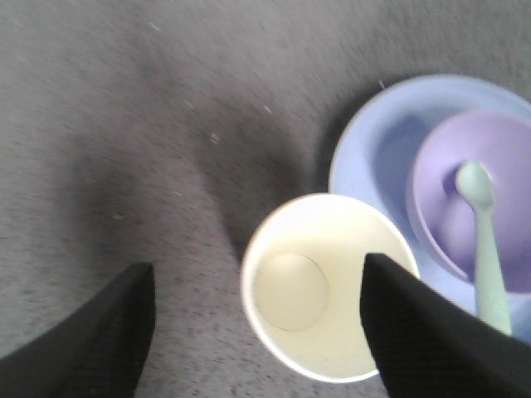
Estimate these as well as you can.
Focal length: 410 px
Relative to the hand, does the cup fall on the left or right?
(A) right
(B) left
A
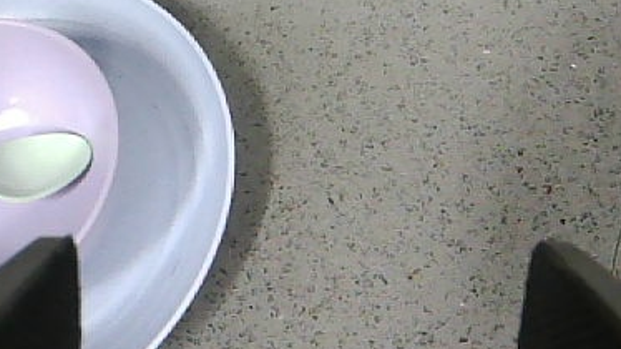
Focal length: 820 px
Relative to the hand, does the plate located at [166, 172] fall on the left or right?
(A) left
(B) right
A
